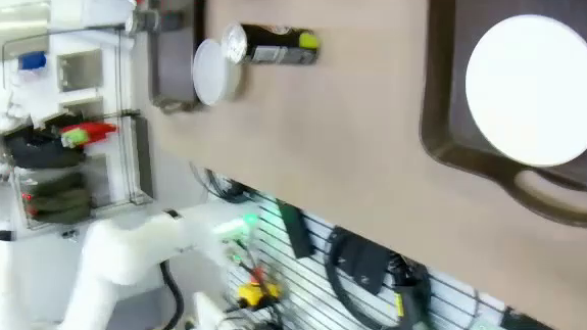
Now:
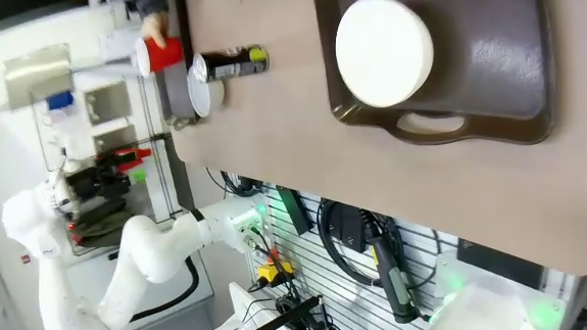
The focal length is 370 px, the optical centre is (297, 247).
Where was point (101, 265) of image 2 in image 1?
[55, 241]
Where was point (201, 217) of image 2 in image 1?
[179, 221]
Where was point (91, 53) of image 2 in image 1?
[72, 15]
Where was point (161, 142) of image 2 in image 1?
[128, 119]
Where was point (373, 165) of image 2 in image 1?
[455, 219]
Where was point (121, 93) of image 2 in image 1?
[96, 62]
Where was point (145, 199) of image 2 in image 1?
[102, 177]
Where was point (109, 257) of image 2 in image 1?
[63, 235]
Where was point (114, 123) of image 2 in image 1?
[84, 92]
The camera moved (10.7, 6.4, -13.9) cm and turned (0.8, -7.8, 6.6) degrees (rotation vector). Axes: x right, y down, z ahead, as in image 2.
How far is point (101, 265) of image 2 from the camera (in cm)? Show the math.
Same point in image 1: (55, 241)
Lens distortion: too large to triangulate
Depth by eye ~ 401.6 cm
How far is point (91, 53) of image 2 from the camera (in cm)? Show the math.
Same point in image 1: (72, 15)
Lens distortion: too large to triangulate
Depth by eye ~ 285.4 cm
